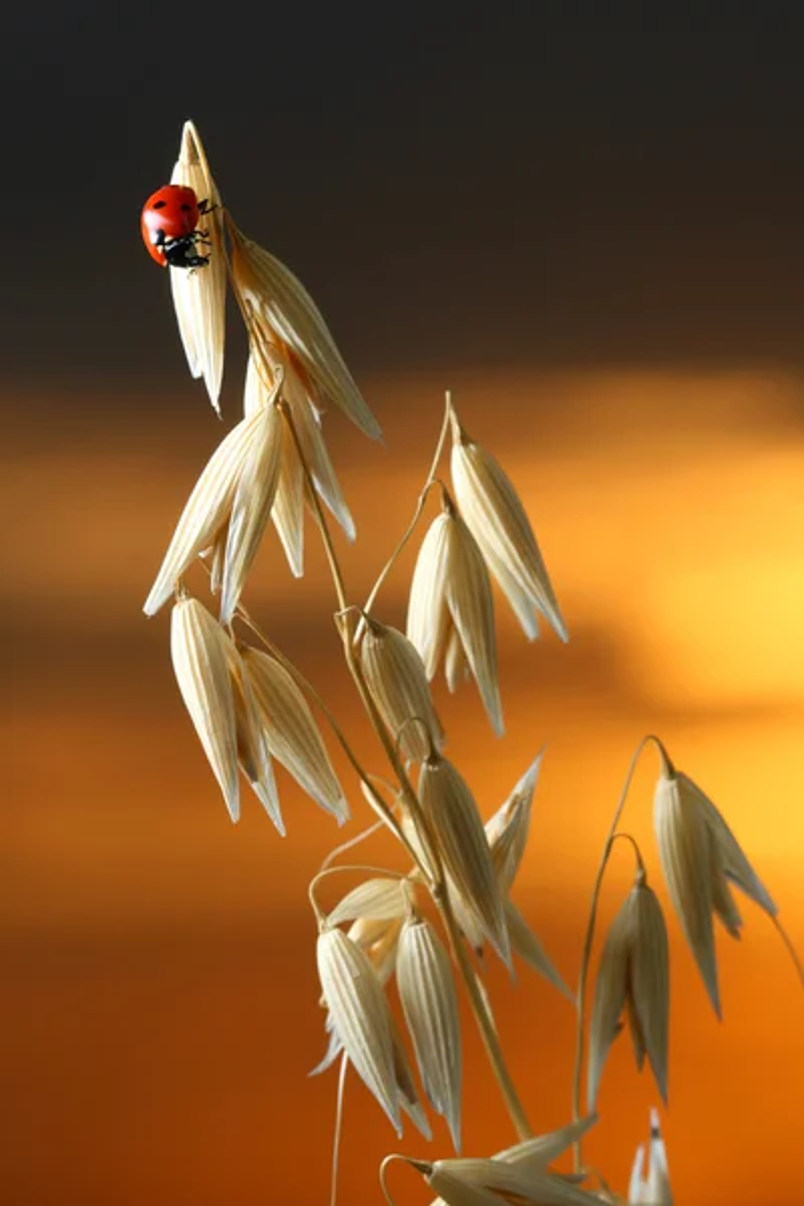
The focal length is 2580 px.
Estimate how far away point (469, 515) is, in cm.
23.3
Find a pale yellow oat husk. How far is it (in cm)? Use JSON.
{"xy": [204, 280], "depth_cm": 21.3}
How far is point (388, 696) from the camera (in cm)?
21.6
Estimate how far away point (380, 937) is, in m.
0.246
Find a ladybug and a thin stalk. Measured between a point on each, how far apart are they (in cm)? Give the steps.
Ladybug: pixel (173, 228), depth ≈ 21.6 cm
Thin stalk: pixel (413, 807), depth ≈ 21.4 cm
Difference in the image plane ≈ 5.2 cm
Depth difference = 21.6 - 21.4 = 0.2 cm
Distance = sqrt(difference in the image plane^2 + depth difference^2) = sqrt(5.2^2 + 0.2^2) = 5.2 cm
